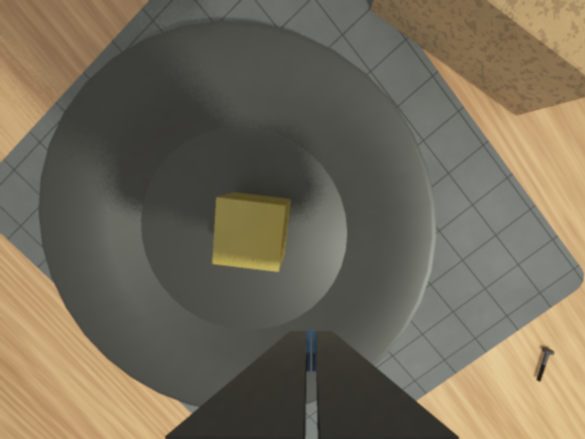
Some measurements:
<question>The block seen at column 251, row 231, left or right of the fingertips, and how much? (Unit: meters) Reply in plain English.</question>
<answer>0.032 m to the left, approximately.</answer>
<question>fingers to the bolt seen at column 544, row 362 how far
(Unit: meters) Reply in plain English.</question>
<answer>Looks like 0.201 m.</answer>
<question>What offset, measured in the gripper's frame, separates the fingertips from the plate seen at column 205, row 145? (Unit: meters) Reply in plain English.</question>
<answer>0.066 m to the left, 0.078 m up and 0.092 m forward, gripper frame.</answer>
<question>How far are the fingers' ends from the spot at column 59, row 421? (Unit: meters) Reply in plain English.</question>
<answer>approx 0.256 m</answer>
<question>Along the approach vector, what's the offset from the TCP to the block seen at column 251, row 231? (Unit: meters) Reply in plain English.</question>
<answer>0.054 m more.</answer>
<question>In the wrist cam, what up/down offset separates the end effector's pointing axis from the block seen at column 251, row 231? (Unit: meters) Reply in plain English.</question>
<answer>Moving 0.031 m up aligns it.</answer>
